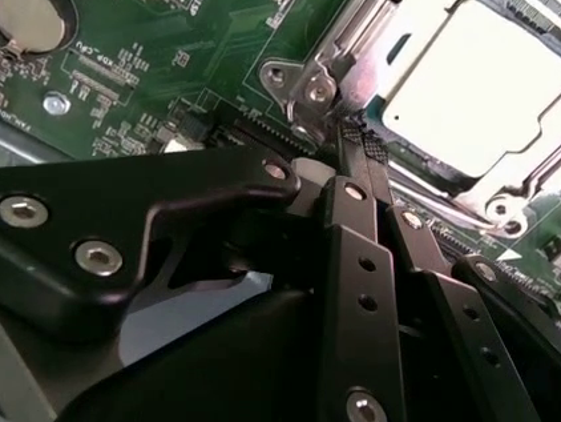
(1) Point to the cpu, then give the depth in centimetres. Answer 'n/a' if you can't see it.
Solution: (480, 73), 14 cm
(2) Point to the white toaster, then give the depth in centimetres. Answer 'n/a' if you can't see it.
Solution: n/a
